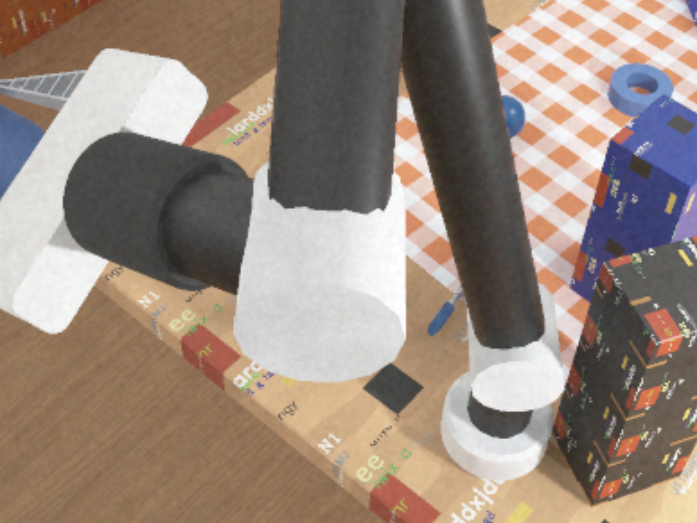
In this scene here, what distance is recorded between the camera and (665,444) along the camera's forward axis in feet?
2.512

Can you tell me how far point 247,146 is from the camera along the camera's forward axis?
1.032 m

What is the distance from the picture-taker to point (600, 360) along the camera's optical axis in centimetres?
72.4

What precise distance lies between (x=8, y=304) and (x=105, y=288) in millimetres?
462

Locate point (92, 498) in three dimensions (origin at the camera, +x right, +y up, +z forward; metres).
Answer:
(-0.405, -0.373, 1.761)

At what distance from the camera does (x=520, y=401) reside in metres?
0.743

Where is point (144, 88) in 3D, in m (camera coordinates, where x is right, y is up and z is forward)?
(-0.096, 0.081, 0.507)

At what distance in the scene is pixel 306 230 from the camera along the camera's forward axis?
1.270 feet

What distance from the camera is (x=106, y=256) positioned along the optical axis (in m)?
0.483

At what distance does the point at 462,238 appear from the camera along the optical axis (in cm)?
63.2

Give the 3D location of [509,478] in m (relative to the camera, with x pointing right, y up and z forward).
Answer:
(0.119, -0.160, 0.815)

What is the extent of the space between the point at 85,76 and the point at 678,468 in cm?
52.1

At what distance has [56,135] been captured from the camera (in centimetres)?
52.7

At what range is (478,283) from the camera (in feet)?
2.174
